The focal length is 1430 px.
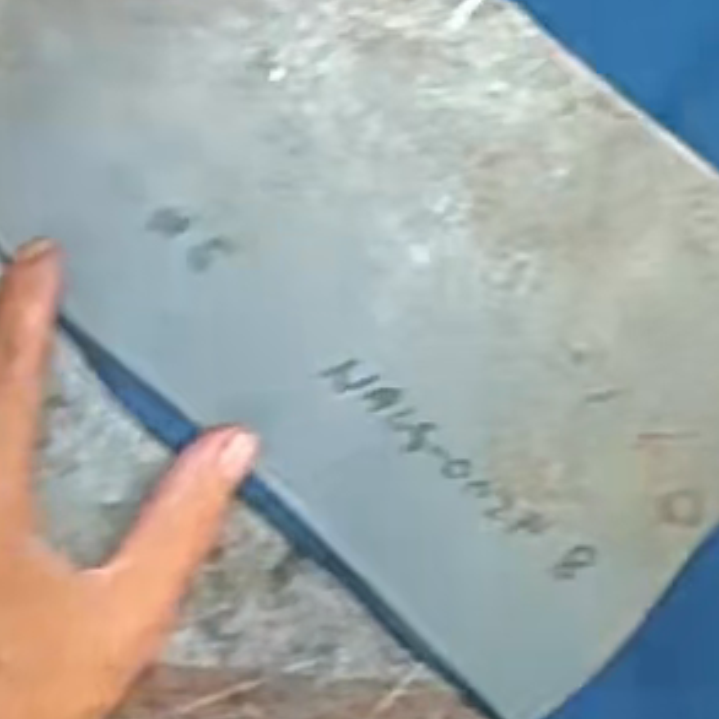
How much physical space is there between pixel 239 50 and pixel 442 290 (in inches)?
3.44

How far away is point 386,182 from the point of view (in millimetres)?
398

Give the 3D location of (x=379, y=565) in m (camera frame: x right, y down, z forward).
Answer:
(0.006, 0.058, 0.406)

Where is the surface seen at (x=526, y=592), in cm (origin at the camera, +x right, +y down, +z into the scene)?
(4.7, 6.6, 40.4)

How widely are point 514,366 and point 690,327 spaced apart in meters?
0.051

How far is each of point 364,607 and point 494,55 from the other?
0.160 meters

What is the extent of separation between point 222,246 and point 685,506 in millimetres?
149

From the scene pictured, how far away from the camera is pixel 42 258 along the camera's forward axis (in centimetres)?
38.4

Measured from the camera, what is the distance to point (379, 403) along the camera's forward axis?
40.2 centimetres

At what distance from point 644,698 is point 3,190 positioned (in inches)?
8.95

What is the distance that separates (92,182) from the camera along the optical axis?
39.8 centimetres

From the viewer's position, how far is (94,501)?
1.329 ft

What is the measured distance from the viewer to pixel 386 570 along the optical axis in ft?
1.331

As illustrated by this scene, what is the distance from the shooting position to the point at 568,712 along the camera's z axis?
405 millimetres

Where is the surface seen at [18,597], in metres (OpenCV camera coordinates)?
(-0.085, 0.060, 0.365)

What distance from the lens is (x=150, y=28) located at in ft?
1.300

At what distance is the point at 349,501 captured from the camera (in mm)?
405
